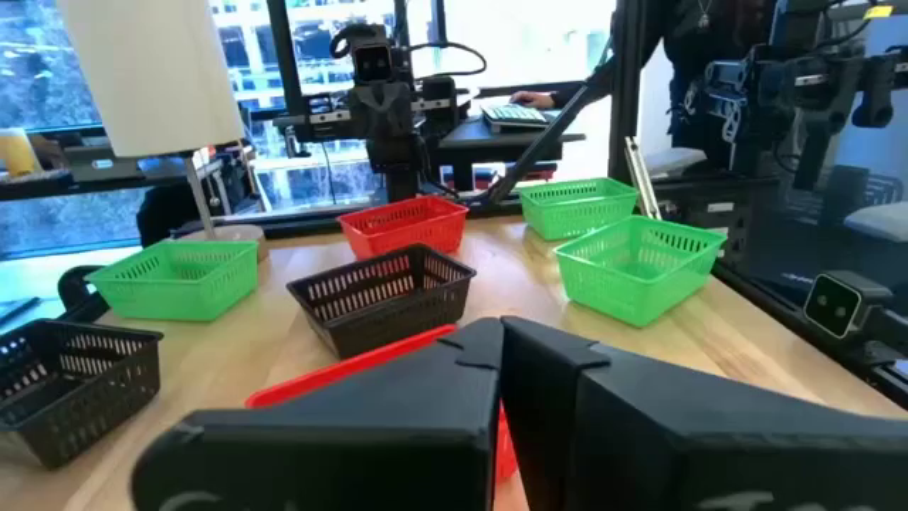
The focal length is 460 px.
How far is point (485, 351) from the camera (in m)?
0.074
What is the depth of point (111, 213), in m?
3.296
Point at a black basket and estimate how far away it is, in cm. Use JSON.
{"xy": [58, 405], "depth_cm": 31.1}
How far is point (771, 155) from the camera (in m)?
0.747
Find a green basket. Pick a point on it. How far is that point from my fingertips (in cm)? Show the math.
Where the fingertips would meet: pixel (500, 340), depth ≈ 11.0 cm
Green basket: pixel (654, 247), depth ≈ 56.7 cm
Forward = object depth − fingertip depth = 56.7 − 11.0 = 45.7 cm
Right of the fingertips ≈ 23.3 cm
Down from the fingertips ≈ -3.4 cm
Distance = √(forward² + right² + down²) = √(45.7² + 23.3² + (-3.4)²) = 51.4 cm
